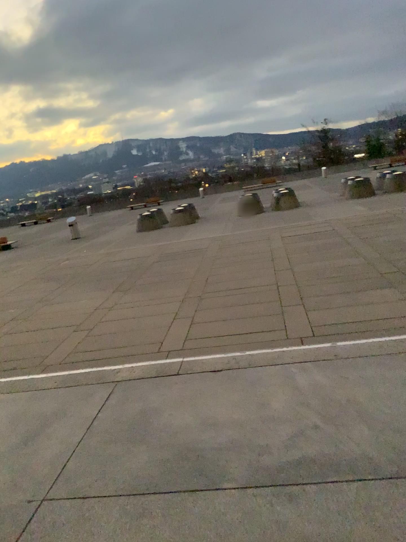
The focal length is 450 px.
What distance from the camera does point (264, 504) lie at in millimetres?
2164

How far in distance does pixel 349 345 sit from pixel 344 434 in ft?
3.78

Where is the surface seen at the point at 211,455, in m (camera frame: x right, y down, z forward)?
(0.05, 1.09, 2.59)

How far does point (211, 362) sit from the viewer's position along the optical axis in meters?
3.89

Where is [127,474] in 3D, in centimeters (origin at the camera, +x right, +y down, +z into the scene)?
(-43, 118, 255)

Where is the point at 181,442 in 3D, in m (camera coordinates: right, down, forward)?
(-0.12, 1.09, 2.76)

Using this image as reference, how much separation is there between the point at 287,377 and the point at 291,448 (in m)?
0.90

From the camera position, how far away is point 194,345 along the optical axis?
4.52 m

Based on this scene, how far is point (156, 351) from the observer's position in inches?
178

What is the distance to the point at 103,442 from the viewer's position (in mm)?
2898

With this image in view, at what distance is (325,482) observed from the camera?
2.22m

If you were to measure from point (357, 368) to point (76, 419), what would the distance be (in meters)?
2.09

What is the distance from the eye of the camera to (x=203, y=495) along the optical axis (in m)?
2.28

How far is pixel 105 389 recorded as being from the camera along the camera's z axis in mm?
3648

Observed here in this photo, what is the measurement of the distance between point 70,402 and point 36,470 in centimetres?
81

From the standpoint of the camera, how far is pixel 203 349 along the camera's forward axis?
4.41m
